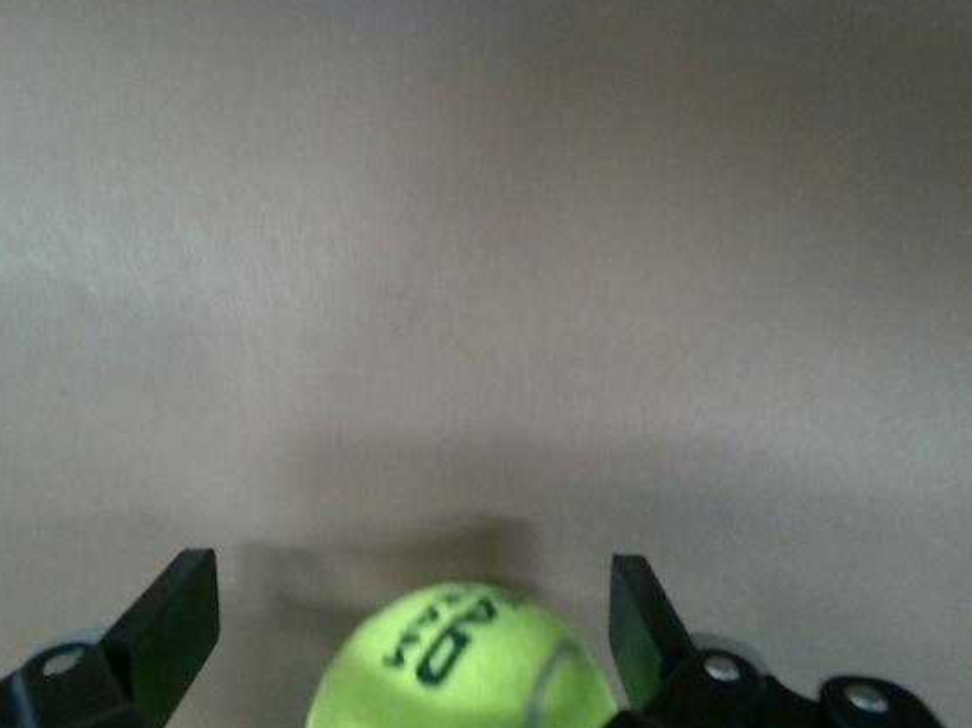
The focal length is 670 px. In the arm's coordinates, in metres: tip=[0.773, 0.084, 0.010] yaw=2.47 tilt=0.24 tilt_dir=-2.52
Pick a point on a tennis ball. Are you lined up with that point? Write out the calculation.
Tennis ball: at (456, 661)
Going straight down, the gripper lands at: (419, 569)
Gap right in the image: about 0.007 m
Gap up in the image: about -0.009 m
Image right, in the arm's axes = (cos(yaw), sin(yaw)) = (cos(2.47), sin(2.47)) = (-0.783, 0.622)
Image up, in the arm's axes = (-sin(yaw), cos(yaw)) = (-0.622, -0.783)
Move = gap right * image right + gap up * image up = 0.007 * (-0.783, 0.622) + (-0.009) * (-0.622, -0.783) = (0.000, 0.011) m
New position = tip + move = (0.773, 0.084) + (0.000, 0.011) = (0.773, 0.095) m
Distance to move = sqrt(0.000^2 + 0.011^2) = 0.011 m
Lined up (within 0.02 m)? 0.011 < 0.02, so yes
